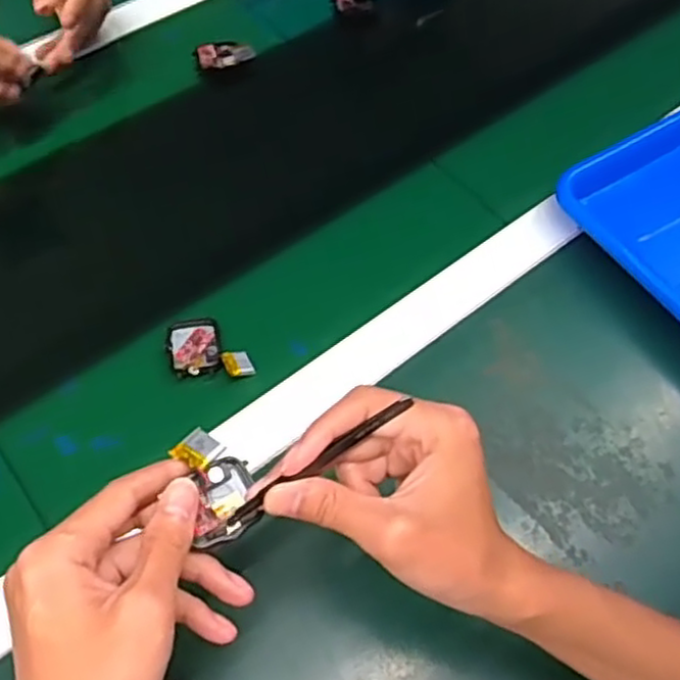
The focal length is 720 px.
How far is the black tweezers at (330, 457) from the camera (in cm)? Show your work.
Opposite edges: (228, 525), (408, 398)
Real size parallel to the image plane ≈ 10.3 cm
Apparent size = √((408 - 228)² + (525 - 398)²) = 220 px
Depth = focal length × real size / apparent size = 720 × 10.3 / 220 = 33.7 cm
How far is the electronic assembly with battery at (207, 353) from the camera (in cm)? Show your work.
Opposite edges: (166, 352), (248, 355)
Real size parallel to the image plane ≈ 5.9 cm
Apparent size = √((248 - 166)² + (355 - 352)²) = 82 px
Depth = focal length × real size / apparent size = 720 × 5.9 / 82 = 51.8 cm
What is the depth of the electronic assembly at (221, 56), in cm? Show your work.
Opposite edges: (195, 56), (256, 55)
Real size parallel to the image plane ≈ 5.8 cm
Apparent size = √((256 - 195)² + (56 - 55)²) = 61 px
Depth = focal length × real size / apparent size = 720 × 5.8 / 61 = 68.5 cm
